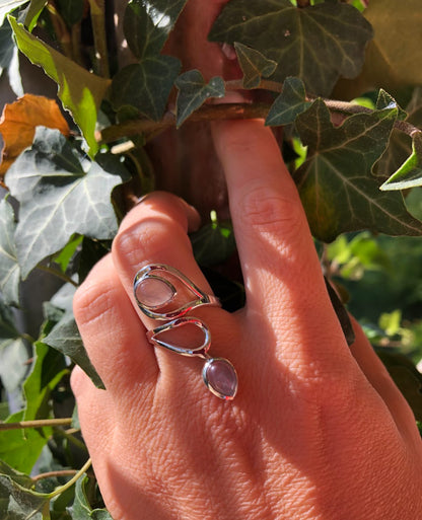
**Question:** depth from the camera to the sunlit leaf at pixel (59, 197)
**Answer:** 0.297 m

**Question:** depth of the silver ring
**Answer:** 0.264 m

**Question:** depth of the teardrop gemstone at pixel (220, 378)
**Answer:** 0.259 m

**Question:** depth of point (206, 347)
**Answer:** 0.262 m

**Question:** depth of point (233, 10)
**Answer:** 0.278 m

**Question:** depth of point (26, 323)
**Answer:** 0.353 m

